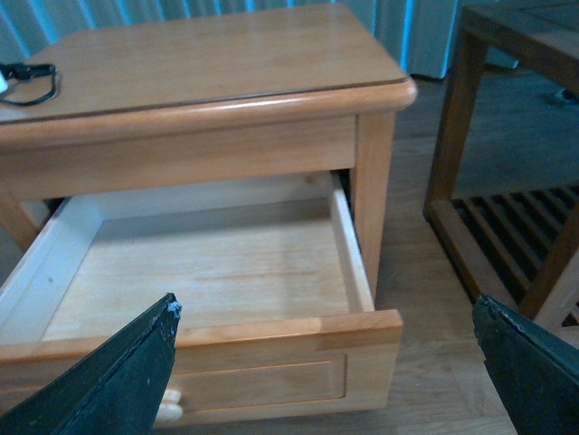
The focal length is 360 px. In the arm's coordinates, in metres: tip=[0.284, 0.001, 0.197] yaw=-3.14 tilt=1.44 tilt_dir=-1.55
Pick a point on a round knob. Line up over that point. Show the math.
Round knob: at (169, 411)
Where the gripper would land: below the image
Error right in the image ≈ -0.123 m
Error up in the image ≈ 0.063 m
Image right, in the arm's axes = (cos(yaw), sin(yaw)) = (cos(-3.14), sin(-3.14)) = (-1.000, -0.002)
Image up, in the arm's axes = (-sin(yaw), cos(yaw)) = (0.002, -1.000)
Move = error right × image right + error up × image up = -0.123 × (-1.000, -0.002) + 0.063 × (0.002, -1.000) = (0.123, -0.063) m
Goal = tip + move = (0.284, 0.001) + (0.123, -0.063) = (0.407, -0.062) m
Distance to move = √(0.123² + (-0.063)²) = 0.138 m
Lined up before moving (within 0.02 m)? 0.138 ≥ 0.02, so no
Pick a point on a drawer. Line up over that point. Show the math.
Drawer: at (282, 335)
Where the gripper would land: below the image
Error right in the image ≈ -0.028 m
Error up in the image ≈ 0.082 m
Image right, in the arm's axes = (cos(yaw), sin(yaw)) = (cos(-3.14), sin(-3.14)) = (-1.000, -0.002)
Image up, in the arm's axes = (-sin(yaw), cos(yaw)) = (0.002, -1.000)
Move = error right × image right + error up × image up = -0.028 × (-1.000, -0.002) + 0.082 × (0.002, -1.000) = (0.028, -0.082) m
Goal = tip + move = (0.284, 0.001) + (0.028, -0.082) = (0.312, -0.081) m
Distance to move = √(0.028² + (-0.082)²) = 0.087 m
Lined up before moving (within 0.02 m)? 0.087 ≥ 0.02, so no
